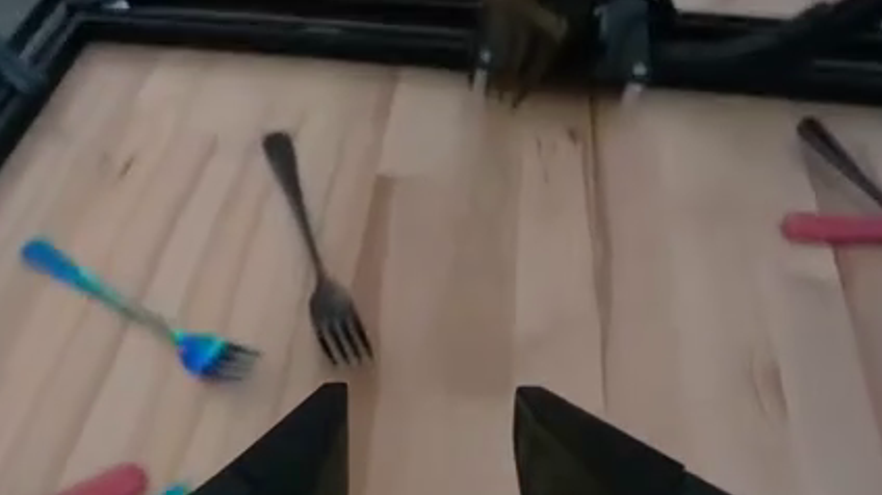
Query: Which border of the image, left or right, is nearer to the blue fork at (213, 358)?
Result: Left
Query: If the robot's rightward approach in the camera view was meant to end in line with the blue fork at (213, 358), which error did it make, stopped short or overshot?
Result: Overshot
